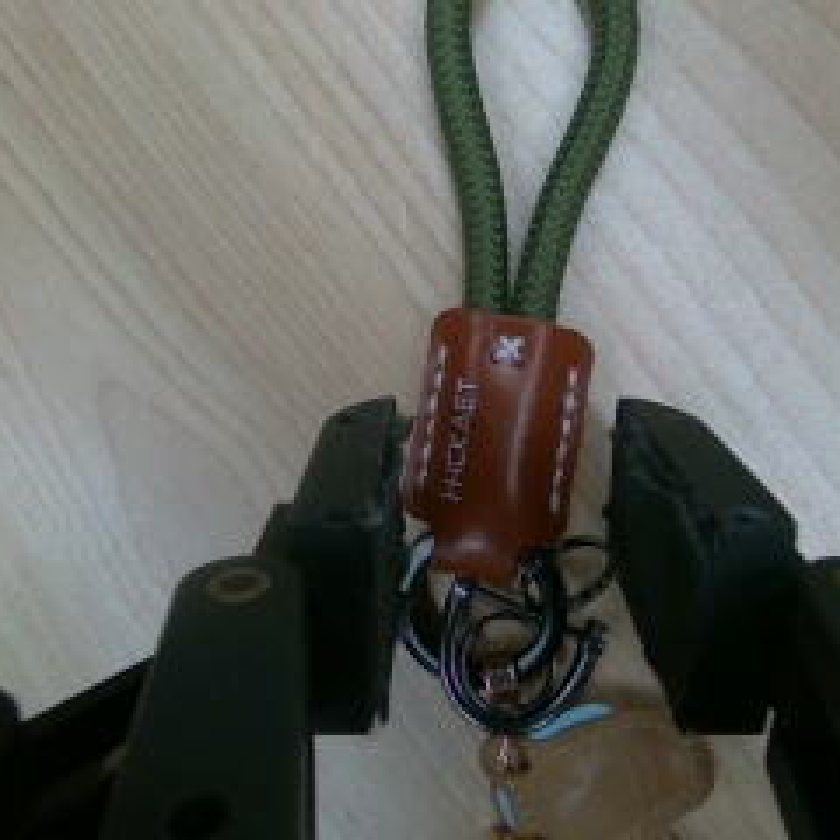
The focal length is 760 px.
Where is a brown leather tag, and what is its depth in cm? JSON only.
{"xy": [614, 778], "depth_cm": 11.7}
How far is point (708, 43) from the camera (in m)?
0.12
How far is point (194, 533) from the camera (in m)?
0.13
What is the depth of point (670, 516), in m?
0.08
